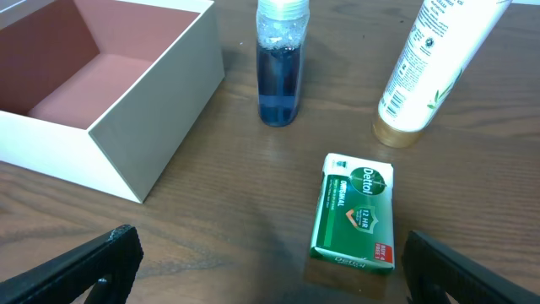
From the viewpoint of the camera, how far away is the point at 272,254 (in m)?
0.209

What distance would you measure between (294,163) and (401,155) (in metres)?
0.106

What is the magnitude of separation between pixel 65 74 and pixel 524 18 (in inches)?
27.07

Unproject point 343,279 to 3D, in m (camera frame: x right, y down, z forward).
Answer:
(0.056, 0.093, 0.198)

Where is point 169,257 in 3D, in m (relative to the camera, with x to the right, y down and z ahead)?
(-0.075, 0.081, 0.209)

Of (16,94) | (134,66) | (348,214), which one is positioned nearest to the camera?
(348,214)

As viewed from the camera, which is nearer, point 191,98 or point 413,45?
point 413,45

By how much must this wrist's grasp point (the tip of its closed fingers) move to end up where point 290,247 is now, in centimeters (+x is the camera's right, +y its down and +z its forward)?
(1.8, 4.0, 11.8)

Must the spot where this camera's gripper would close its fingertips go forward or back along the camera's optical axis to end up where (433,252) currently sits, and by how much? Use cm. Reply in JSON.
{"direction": "back", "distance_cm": 1.9}

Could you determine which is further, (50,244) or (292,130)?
(292,130)

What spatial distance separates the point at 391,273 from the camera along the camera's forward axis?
0.201 metres

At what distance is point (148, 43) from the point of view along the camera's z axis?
1.117ft

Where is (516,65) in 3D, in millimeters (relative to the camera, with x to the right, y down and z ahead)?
(331, -113, 360)

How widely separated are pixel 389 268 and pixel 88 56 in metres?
0.423

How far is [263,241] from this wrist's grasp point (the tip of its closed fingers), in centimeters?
12.7

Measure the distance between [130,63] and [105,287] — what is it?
351 mm

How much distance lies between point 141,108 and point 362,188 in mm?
180

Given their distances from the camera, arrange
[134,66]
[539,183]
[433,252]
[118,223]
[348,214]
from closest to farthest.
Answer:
[433,252]
[348,214]
[118,223]
[539,183]
[134,66]

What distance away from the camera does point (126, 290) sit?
3.54 inches

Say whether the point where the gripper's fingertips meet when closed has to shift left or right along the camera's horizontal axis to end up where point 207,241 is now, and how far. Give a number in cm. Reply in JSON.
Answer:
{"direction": "left", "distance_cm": 4.7}

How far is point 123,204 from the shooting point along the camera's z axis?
0.775 feet

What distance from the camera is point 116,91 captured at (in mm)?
329

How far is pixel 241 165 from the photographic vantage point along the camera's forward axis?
0.262m

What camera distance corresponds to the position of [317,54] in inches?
14.91

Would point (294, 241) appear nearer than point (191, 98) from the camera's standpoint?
Yes

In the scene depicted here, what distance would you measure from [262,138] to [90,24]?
273 mm

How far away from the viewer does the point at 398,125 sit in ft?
0.833
